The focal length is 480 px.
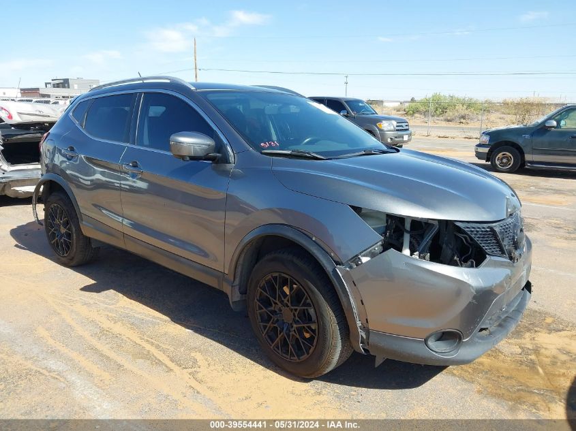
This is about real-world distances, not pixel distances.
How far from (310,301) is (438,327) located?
29.5 inches

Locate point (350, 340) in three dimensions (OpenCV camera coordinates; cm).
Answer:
(37, 74, 286)

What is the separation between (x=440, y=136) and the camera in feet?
89.6

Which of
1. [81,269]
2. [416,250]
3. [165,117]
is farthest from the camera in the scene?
[81,269]

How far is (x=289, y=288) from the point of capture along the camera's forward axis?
3.05 m

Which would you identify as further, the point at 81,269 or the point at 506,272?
the point at 81,269

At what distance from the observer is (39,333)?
3768 millimetres

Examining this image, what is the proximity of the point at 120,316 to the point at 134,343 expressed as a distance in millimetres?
538

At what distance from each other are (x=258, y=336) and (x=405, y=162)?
1595 millimetres

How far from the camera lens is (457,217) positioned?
268 centimetres

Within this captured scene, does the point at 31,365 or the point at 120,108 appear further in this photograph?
the point at 120,108

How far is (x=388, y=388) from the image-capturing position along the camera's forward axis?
3086mm

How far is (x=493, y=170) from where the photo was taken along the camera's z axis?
1273 cm

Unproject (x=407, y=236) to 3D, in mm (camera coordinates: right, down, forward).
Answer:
(660, 117, 2676)

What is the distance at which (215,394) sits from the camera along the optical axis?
9.84 feet

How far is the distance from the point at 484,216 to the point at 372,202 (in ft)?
2.18

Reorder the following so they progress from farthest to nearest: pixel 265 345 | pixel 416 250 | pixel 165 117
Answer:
pixel 165 117 > pixel 265 345 > pixel 416 250

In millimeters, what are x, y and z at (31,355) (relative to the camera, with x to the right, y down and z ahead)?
(-1838, 999, 3459)

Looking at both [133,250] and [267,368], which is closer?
[267,368]

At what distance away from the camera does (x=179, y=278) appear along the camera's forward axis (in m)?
4.95

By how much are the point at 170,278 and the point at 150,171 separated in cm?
145

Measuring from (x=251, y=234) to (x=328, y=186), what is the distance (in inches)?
24.6

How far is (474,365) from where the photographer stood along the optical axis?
3.32 metres
